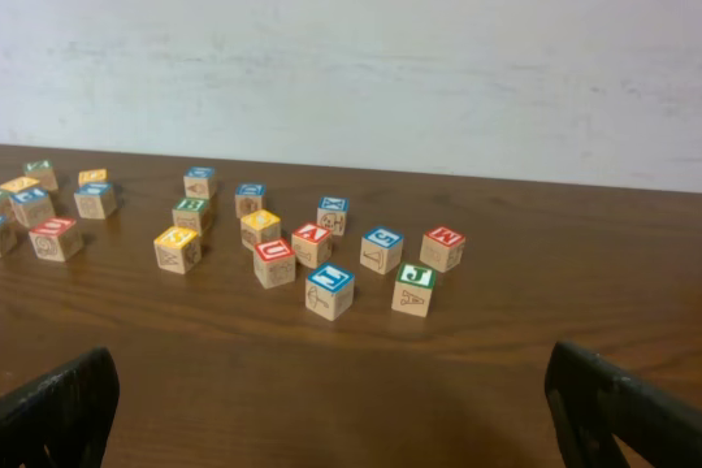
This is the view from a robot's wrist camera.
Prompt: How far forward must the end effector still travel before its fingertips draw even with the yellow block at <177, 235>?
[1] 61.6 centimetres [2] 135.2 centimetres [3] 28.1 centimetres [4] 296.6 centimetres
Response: [3] 28.1 centimetres

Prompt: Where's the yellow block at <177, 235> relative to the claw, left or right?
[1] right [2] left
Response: [2] left

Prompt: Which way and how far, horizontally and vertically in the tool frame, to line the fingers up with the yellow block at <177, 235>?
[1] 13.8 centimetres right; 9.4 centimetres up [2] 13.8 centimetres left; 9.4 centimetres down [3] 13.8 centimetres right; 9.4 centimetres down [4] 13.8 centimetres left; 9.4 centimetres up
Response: [2] 13.8 centimetres left; 9.4 centimetres down

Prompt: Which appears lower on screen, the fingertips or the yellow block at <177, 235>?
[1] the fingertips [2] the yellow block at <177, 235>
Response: [1] the fingertips

